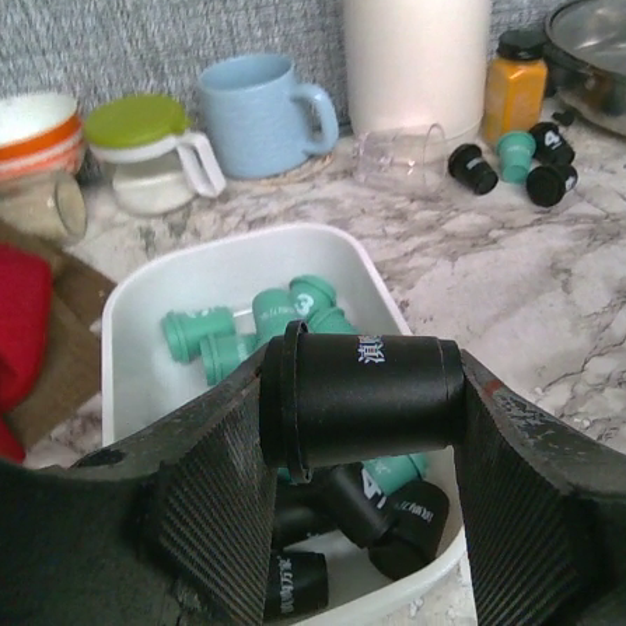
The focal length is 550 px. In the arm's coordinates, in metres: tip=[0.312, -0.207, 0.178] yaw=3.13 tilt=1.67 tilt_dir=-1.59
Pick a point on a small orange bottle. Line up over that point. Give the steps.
Small orange bottle: at (517, 76)
Where the gripper would land: (370, 560)
Error right in the image ≈ 0.133 m
Error up in the image ≈ 0.389 m
Image right, in the arm's axes = (cos(yaw), sin(yaw)) = (cos(3.13), sin(3.13)) = (-1.000, 0.012)
Image up, in the arm's axes = (-sin(yaw), cos(yaw)) = (-0.012, -1.000)
Move = error right * image right + error up * image up = 0.133 * (-1.000, 0.012) + 0.389 * (-0.012, -1.000) = (-0.138, -0.387) m
Target = tip + move = (0.312, -0.207) + (-0.138, -0.387) = (0.174, -0.594) m
Length of the move = sqrt((-0.138)^2 + (-0.387)^2) = 0.411 m
Lined up before moving (within 0.02 m)? 0.411 >= 0.02, so no
